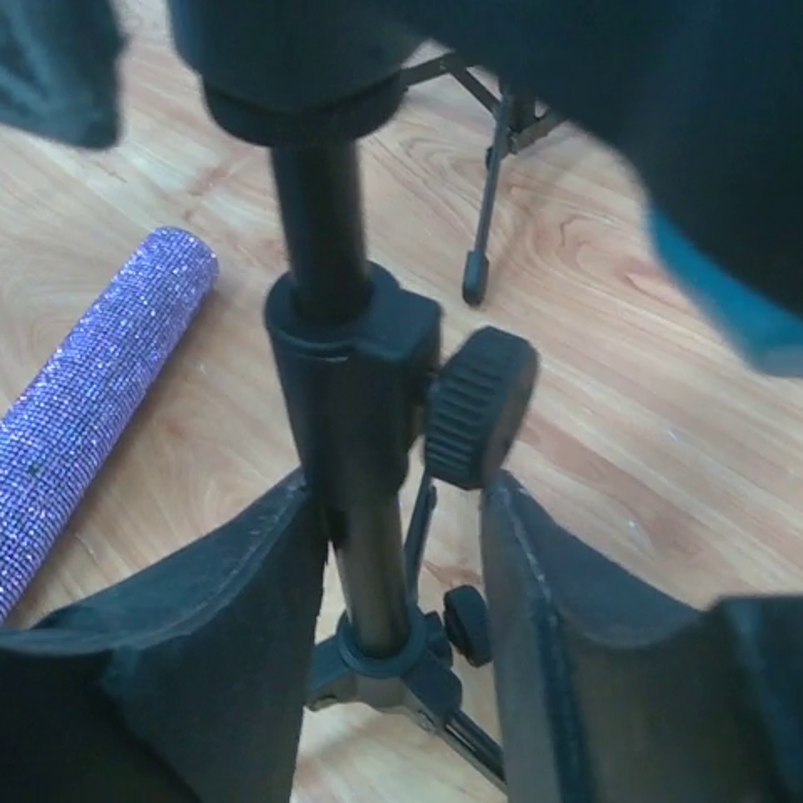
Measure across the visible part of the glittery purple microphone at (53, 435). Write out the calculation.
Real span ~ 3.9 cm
Edges: (13, 404), (97, 470)
Span in the image = sqrt((97 - 13)**2 + (470 - 404)**2) = 107 px
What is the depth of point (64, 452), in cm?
26.3
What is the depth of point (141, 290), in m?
0.305
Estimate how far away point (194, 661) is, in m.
0.067
